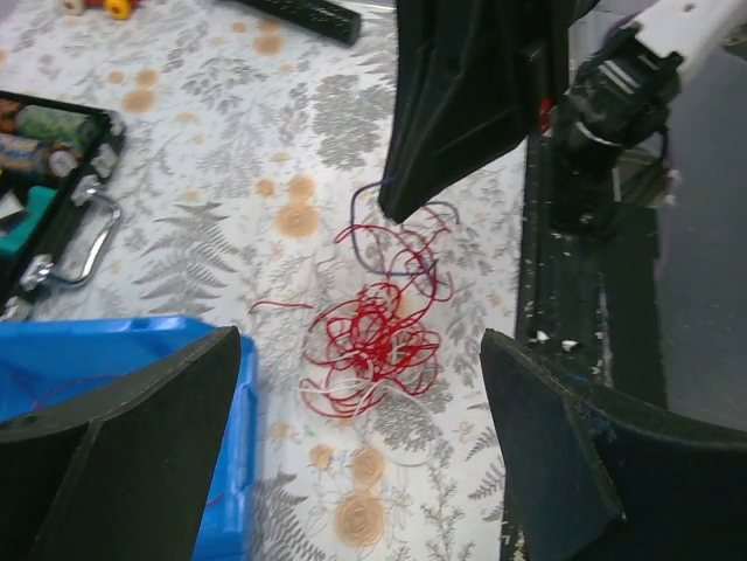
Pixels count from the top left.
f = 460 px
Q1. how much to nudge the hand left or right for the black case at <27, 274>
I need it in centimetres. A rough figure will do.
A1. 31 centimetres to the left

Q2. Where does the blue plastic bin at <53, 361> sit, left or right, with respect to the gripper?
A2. left

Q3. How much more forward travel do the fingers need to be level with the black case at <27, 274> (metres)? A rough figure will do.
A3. 0.19 metres

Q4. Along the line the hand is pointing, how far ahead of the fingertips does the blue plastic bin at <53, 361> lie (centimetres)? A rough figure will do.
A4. 10 centimetres

